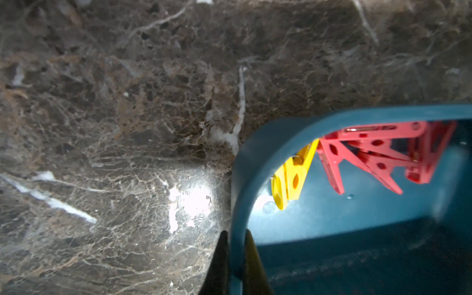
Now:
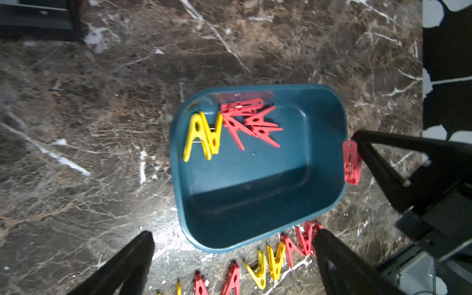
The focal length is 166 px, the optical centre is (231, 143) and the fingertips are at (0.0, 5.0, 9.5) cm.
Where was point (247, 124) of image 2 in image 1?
[359, 149]
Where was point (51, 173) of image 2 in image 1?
[40, 219]
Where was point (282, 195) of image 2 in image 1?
[389, 260]
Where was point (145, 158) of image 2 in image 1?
[177, 198]
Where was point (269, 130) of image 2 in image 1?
[394, 164]
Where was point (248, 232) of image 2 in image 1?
out of view
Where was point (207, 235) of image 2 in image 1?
out of view
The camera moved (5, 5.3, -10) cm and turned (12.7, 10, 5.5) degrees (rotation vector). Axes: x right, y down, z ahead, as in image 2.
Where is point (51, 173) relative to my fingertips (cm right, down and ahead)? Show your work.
In image 1: (40, 219)
Lens distortion: small
With the camera's turn undone = (40, 219) rotated by (-12.7, -10, -5.5) degrees = (-83, 335)
Shift in y = 335 - 173 = 162 px
Pixels from centre = 335 - 143 = 192 px
Depth = (focal length * move down - pixels from centre * move ahead) / shift = (166 * 5.3 - 192 * (-10)) / 162 = (879.8 - (-1920)) / 162 = 2799.8 / 162 = 17.3 cm
Right of the camera ~ -18.9 cm
Down from the camera ~ 3.0 cm
From the fingertips = (right, down, depth) - fingertips = (-18.9, 3.0, 17.3) - (0.0, 5.0, 9.5) = (-18.9, -2.0, 7.8) cm
Between the fingers? no
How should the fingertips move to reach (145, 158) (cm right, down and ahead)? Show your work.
In image 1: (177, 198)
Lens distortion: small
With the camera's turn undone = (177, 198) rotated by (-12.7, -10, -5.5) degrees = (143, 257)
Shift in y = 257 - 158 = 99 px
Pixels from centre = 257 - 143 = 114 px
Depth = (focal length * move down - pixels from centre * move ahead) / shift = (166 * 5.3 - 114 * (-10)) / 99 = (879.8 - (-1140)) / 99 = 2019.8 / 99 = 20.4 cm
Right of the camera = (x - centre x) * depth / focal length = (145 - 231) * 20.4 / 166 = -10.6 cm
Down from the camera = (y - centre y) * depth / focal length = (158 - 143) * 20.4 / 166 = 1.8 cm
From the fingertips = (right, down, depth) - fingertips = (-10.6, 1.8, 20.4) - (0.0, 5.0, 9.5) = (-10.6, -3.2, 10.9) cm
Between the fingers? no
